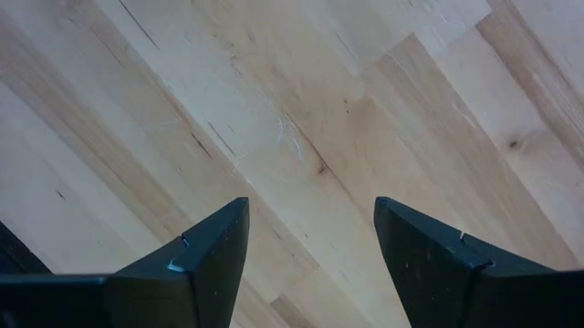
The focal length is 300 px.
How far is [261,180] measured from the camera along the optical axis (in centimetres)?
18.6

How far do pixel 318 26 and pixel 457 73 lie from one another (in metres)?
0.088

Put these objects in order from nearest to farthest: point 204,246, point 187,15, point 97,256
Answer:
1. point 204,246
2. point 187,15
3. point 97,256

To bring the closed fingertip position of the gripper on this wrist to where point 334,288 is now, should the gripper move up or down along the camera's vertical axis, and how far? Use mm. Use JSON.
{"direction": "down", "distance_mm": 64}

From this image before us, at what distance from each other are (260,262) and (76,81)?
0.160 metres

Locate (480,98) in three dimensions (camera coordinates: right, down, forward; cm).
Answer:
(11.5, -3.9, 17.9)

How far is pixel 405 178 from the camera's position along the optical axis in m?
0.186

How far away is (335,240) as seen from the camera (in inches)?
7.54

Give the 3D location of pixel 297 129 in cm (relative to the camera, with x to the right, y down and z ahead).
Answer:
(0.4, -2.1, 18.2)

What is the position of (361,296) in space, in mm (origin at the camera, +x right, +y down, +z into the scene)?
(47, 89, 197)

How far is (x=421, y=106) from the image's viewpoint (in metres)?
0.180

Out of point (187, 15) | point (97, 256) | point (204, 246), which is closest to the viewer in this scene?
point (204, 246)

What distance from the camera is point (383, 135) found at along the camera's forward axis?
18.2cm

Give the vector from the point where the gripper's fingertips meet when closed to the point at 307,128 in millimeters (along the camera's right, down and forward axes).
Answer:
(-1, -40, 72)

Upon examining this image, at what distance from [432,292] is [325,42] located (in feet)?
0.479

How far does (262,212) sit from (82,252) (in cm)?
12.2

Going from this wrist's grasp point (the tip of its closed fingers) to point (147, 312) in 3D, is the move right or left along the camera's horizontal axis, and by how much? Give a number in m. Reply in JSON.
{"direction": "left", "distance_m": 0.032}

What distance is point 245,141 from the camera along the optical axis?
0.183 m

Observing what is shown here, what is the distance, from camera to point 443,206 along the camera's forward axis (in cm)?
18.8

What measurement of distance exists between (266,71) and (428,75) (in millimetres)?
97

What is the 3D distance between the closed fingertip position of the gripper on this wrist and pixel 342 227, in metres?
0.087

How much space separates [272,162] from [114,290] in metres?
0.149

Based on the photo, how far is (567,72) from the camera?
0.177 metres

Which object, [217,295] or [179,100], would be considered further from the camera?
[179,100]

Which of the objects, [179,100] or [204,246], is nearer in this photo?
[204,246]

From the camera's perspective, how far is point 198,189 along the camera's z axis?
0.187m

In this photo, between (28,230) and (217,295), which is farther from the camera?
(28,230)
